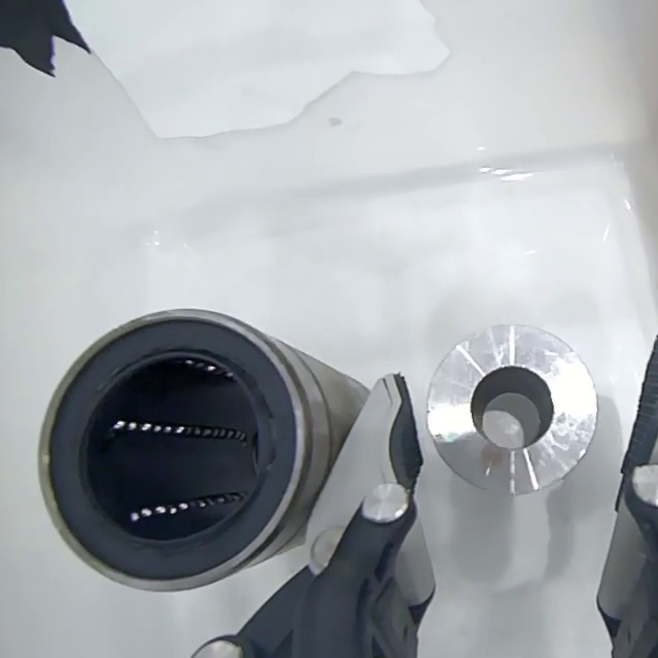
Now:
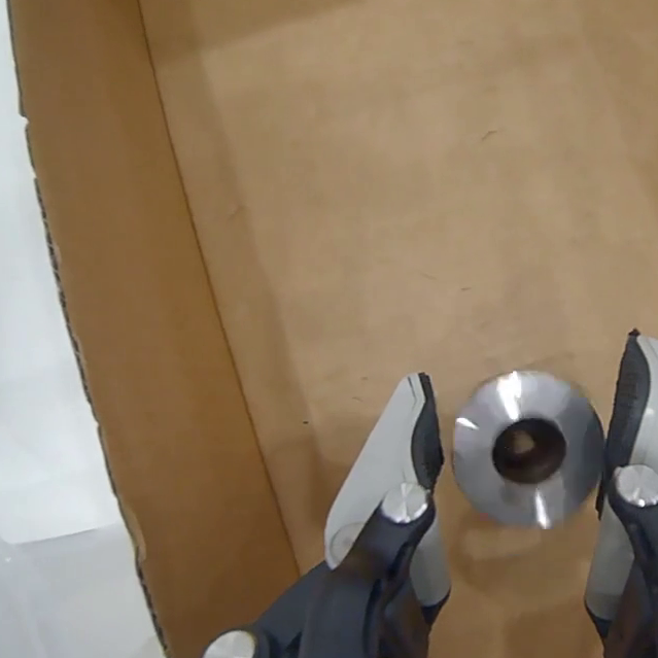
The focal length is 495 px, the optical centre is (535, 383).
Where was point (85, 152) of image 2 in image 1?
out of view
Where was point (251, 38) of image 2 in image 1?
out of view
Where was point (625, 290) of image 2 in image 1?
out of view
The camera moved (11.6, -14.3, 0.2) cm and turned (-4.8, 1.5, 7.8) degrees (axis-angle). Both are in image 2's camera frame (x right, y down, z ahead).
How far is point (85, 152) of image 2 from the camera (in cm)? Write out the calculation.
Same point in image 1: out of view, so can't triangulate
Estimated depth: about 12.5 cm
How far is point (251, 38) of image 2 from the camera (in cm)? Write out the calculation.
Same point in image 1: out of view, so can't triangulate
Estimated depth: about 17.3 cm
